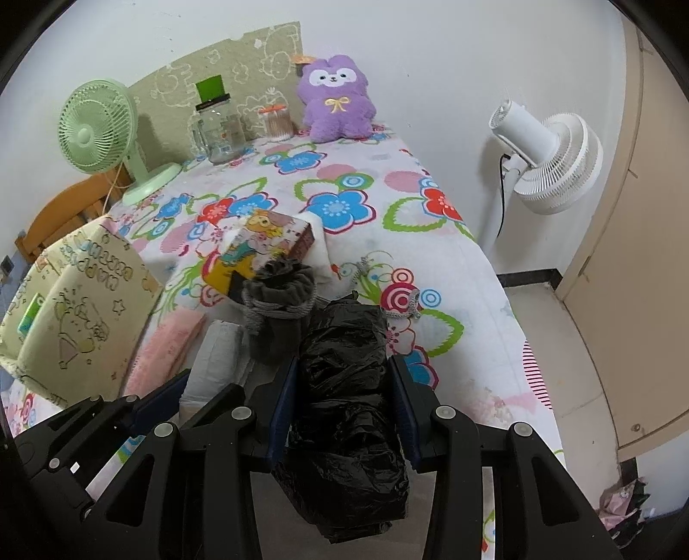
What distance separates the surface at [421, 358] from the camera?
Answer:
154 mm
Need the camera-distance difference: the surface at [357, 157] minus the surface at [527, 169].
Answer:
-91 mm
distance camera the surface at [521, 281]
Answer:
1026 mm
